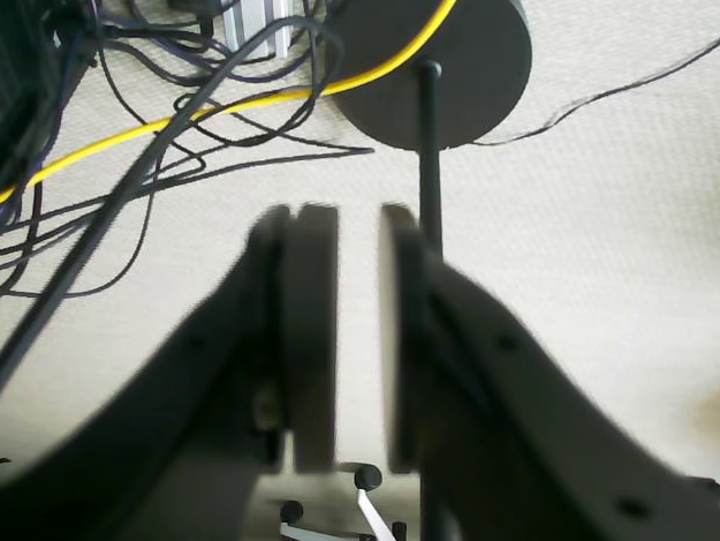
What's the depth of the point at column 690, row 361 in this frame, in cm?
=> 116.6 centimeters
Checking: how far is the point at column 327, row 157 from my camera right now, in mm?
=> 840 millimeters
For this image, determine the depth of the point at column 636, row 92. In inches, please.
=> 28.9 inches
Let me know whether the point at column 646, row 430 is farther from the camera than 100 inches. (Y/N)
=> N
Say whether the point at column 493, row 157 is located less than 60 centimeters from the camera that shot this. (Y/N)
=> N
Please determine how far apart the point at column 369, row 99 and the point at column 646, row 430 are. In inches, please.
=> 42.0 inches
